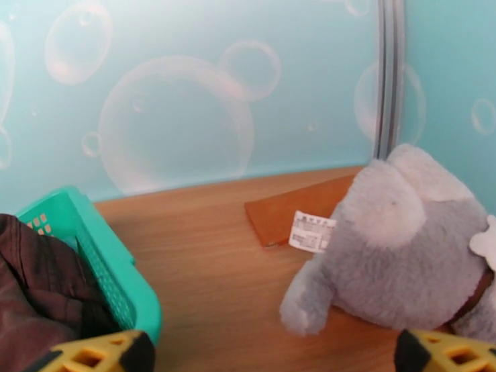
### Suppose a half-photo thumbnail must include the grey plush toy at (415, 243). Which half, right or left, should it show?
Right

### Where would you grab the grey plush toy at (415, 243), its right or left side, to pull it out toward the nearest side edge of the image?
Right

